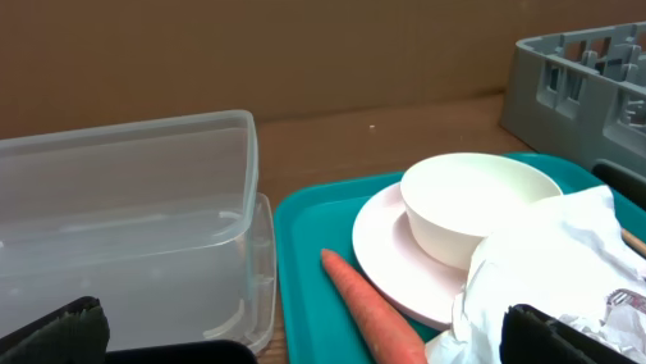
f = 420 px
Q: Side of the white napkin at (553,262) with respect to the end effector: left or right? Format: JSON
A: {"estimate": "right"}
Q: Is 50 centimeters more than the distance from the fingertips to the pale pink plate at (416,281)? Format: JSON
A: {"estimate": true}
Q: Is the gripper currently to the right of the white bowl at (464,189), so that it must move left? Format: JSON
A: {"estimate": false}
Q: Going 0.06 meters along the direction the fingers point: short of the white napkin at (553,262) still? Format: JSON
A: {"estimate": true}
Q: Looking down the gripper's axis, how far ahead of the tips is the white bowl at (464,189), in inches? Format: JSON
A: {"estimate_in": 8.8}
